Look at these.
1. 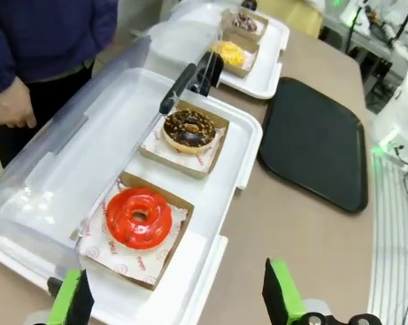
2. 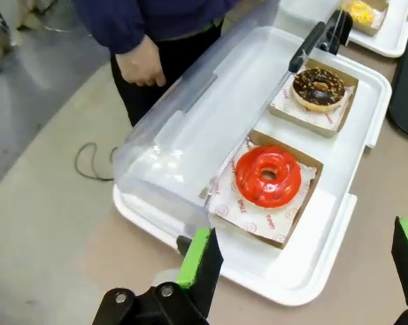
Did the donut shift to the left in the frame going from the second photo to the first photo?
Yes
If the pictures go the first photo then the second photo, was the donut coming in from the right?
No
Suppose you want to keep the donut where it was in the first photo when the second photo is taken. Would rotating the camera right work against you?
No
